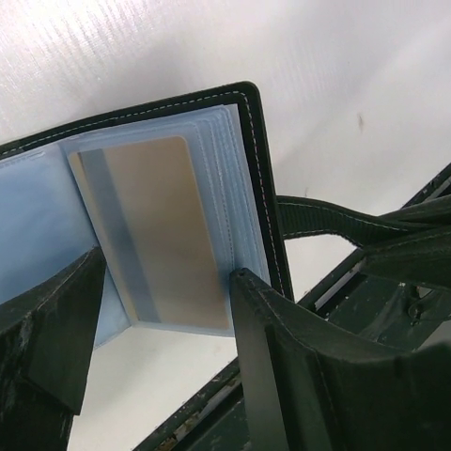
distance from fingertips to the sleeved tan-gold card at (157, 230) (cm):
1.9
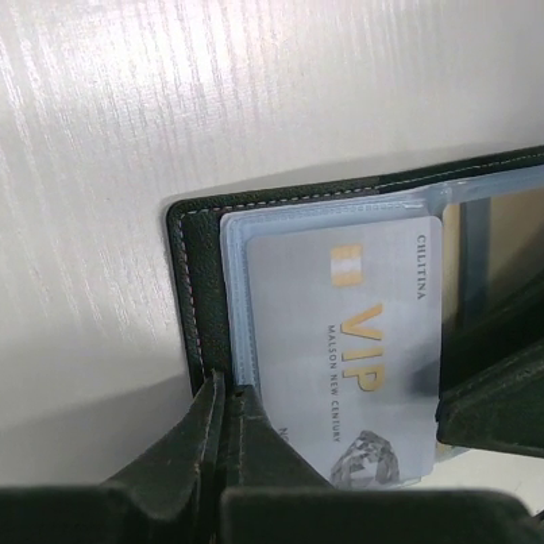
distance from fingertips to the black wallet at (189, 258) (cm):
4.1
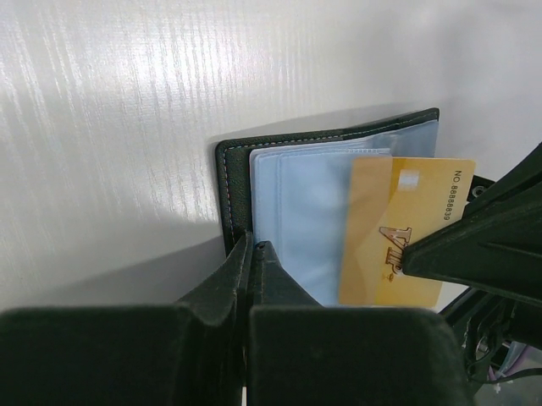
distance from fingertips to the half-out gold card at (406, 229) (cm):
7.3
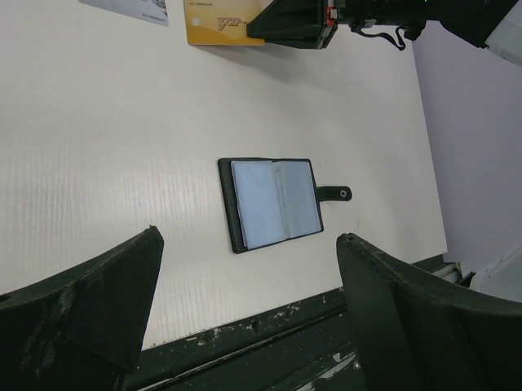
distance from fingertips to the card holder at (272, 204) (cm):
22.9
